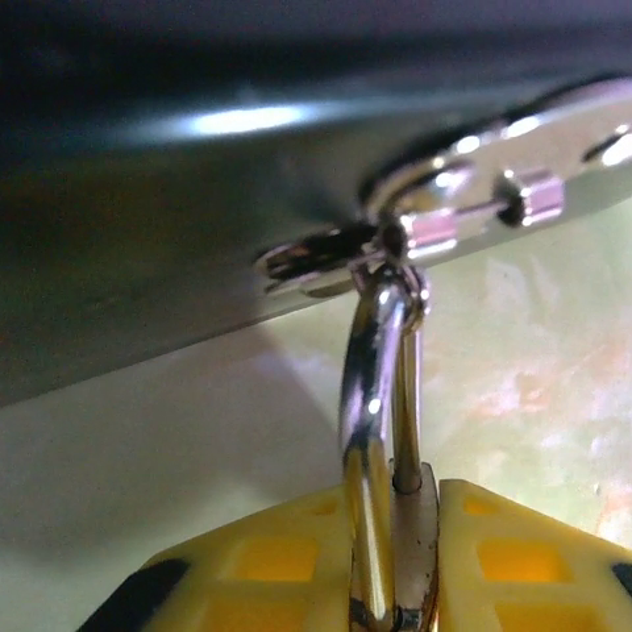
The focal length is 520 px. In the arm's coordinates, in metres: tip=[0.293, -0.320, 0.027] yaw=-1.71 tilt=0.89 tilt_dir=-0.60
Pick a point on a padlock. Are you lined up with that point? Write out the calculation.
Padlock: at (420, 520)
Going straight down, the gripper lands at: (395, 477)
Error right in the image: about -0.003 m
Error up in the image: about -0.006 m
Image right, in the arm's axes = (cos(yaw), sin(yaw)) = (cos(-1.71), sin(-1.71)) = (-0.139, -0.990)
Image up, in the arm's axes = (-sin(yaw), cos(yaw)) = (0.990, -0.139)
Move = error right * image right + error up * image up = -0.003 * (-0.139, -0.990) + (-0.006) * (0.990, -0.139) = (-0.006, 0.004) m
Goal = tip + move = (0.293, -0.320) + (-0.006, 0.004) = (0.287, -0.316) m
Length of the move = sqrt((-0.006)^2 + 0.004^2) = 0.007 m
Lined up (within 0.02 m)? 0.007 < 0.02, so yes
